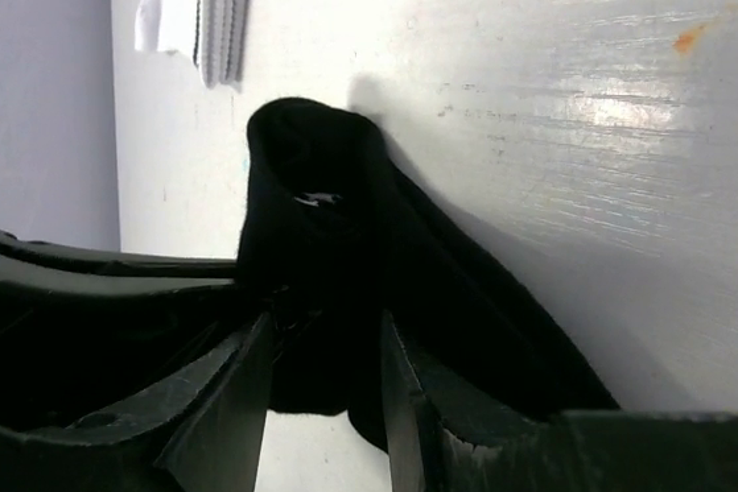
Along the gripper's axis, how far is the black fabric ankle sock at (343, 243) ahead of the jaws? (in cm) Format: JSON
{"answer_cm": 1.4}
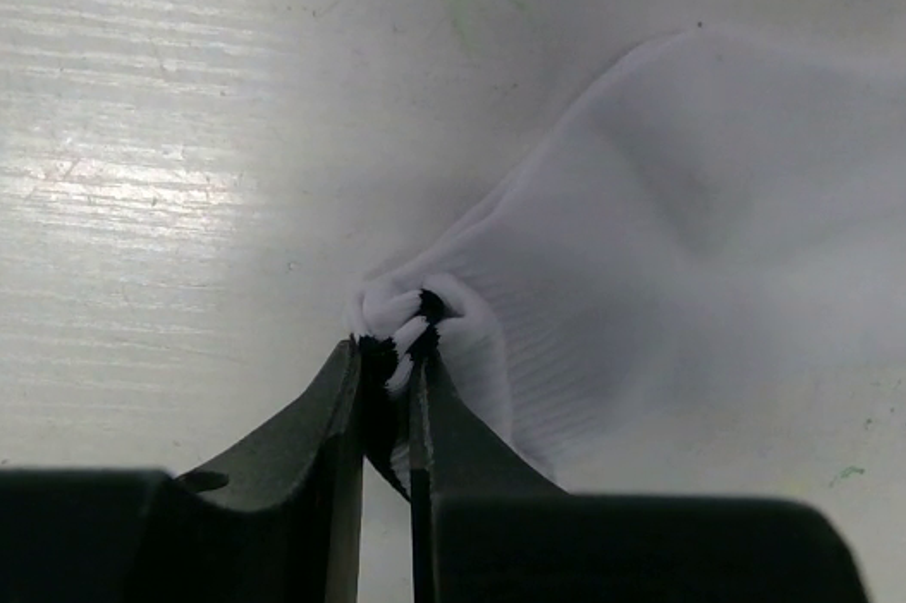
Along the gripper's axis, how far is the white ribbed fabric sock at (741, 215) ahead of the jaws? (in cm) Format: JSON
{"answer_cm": 3.1}
